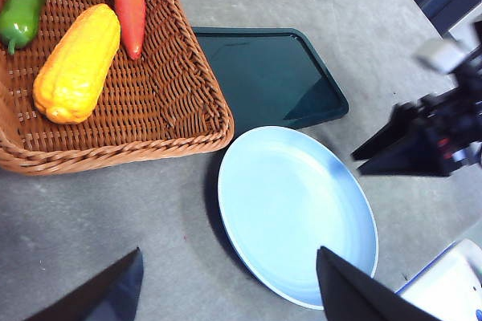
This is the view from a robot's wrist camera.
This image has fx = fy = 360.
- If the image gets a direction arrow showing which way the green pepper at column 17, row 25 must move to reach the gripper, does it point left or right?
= right
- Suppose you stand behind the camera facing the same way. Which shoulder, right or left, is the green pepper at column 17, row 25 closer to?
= left
